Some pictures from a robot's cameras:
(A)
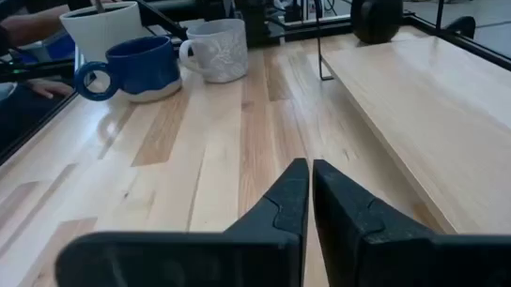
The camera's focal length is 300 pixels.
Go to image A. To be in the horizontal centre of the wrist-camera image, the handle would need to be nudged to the right.
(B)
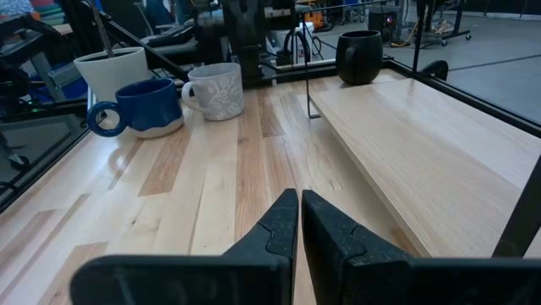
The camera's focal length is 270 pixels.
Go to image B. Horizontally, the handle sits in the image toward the left.
